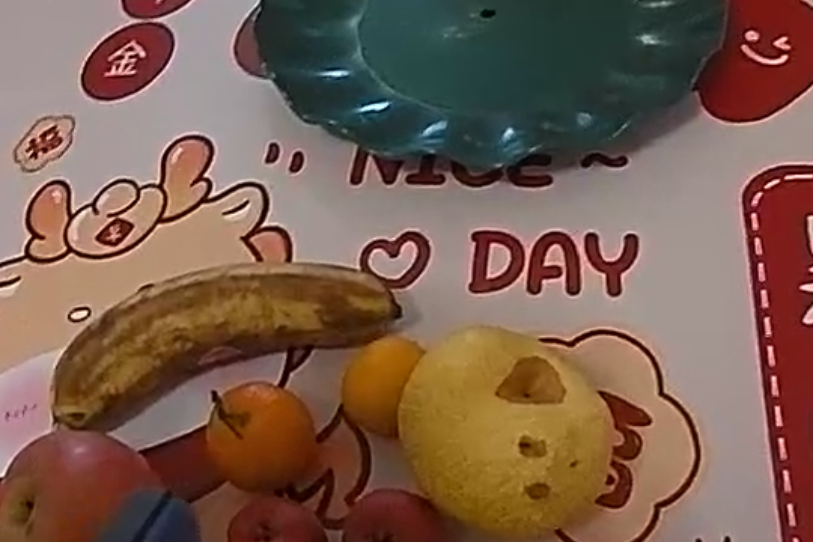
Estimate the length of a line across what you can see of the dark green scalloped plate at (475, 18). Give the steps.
Physical size ≈ 23.8 cm
Edge pixels: (255, 31), (726, 2)
Size in pixels = √((726 − 255)² + (31 − 2)²) = 472 px
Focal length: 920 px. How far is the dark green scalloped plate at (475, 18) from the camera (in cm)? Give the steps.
Distance = focal length × physical size / size in pixels = 920 × 23.8 / 472 = 46.4 cm
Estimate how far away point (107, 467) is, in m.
0.276
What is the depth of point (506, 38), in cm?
45.6
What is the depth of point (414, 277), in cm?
38.0
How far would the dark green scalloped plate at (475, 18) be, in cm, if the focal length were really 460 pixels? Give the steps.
Distance = focal length × physical size / size in pixels = 460 × 23.8 / 472 = 23.2 cm
